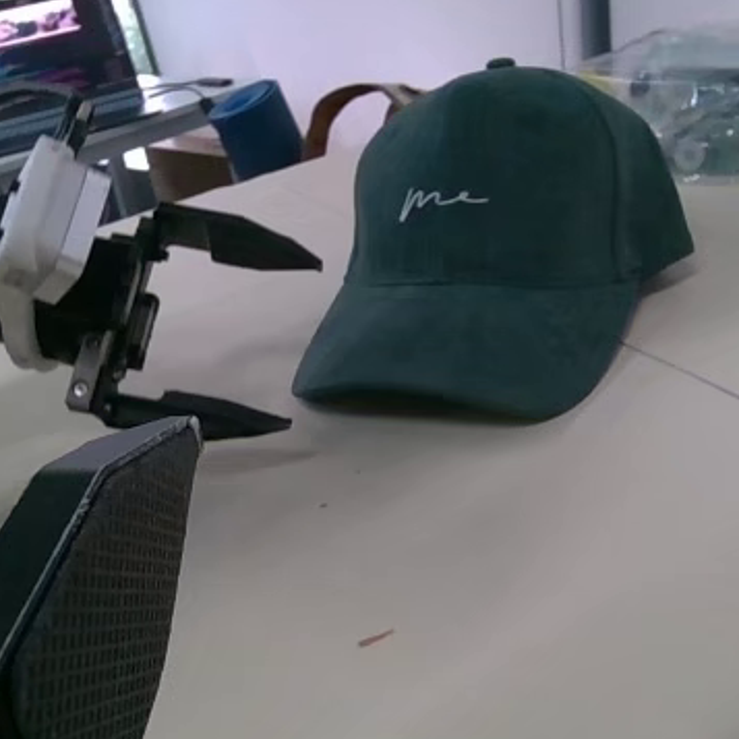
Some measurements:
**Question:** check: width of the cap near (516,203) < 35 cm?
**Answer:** yes

